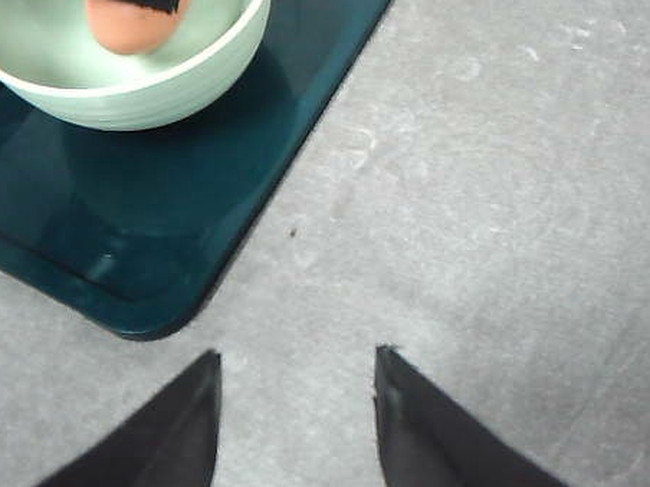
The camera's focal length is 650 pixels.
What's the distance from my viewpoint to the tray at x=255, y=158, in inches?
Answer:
I'd estimate 11.4 in.
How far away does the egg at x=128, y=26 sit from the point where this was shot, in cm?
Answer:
27.2 cm, roughly.
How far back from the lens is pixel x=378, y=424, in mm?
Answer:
Pixel x=378, y=424 sits about 116 mm away.
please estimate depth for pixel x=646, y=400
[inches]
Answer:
Approximately 9.4 in.
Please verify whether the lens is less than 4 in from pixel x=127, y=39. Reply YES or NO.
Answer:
NO.
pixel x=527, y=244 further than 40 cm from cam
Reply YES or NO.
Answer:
NO.
